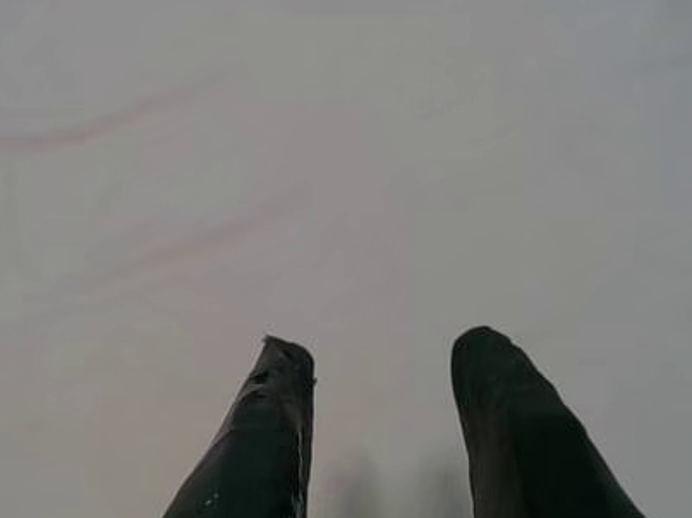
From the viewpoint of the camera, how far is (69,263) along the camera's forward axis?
0.300 metres

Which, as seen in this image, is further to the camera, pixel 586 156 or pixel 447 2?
pixel 447 2

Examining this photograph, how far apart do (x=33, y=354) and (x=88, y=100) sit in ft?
0.481

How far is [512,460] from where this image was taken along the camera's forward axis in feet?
0.246

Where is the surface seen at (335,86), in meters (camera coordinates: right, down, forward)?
(-0.005, -0.076, 0.313)

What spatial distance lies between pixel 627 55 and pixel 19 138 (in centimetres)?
29.1

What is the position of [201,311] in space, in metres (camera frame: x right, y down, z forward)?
(-0.056, 0.020, 0.267)

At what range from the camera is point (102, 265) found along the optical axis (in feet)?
0.966

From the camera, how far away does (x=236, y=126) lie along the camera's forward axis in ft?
1.039

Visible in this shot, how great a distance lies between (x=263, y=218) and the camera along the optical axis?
0.929 feet

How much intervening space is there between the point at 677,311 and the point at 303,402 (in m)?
0.165

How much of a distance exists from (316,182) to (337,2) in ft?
0.365

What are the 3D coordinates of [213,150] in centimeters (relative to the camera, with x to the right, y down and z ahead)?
(-5.9, -4.8, 31.3)

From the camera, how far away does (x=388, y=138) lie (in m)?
0.288

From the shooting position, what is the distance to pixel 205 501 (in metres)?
0.067

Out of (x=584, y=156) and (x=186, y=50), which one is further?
(x=186, y=50)

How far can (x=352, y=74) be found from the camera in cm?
31.4

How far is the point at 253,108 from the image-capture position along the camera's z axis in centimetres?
32.0

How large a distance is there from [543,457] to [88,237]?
0.270m

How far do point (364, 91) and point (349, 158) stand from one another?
3.7 cm
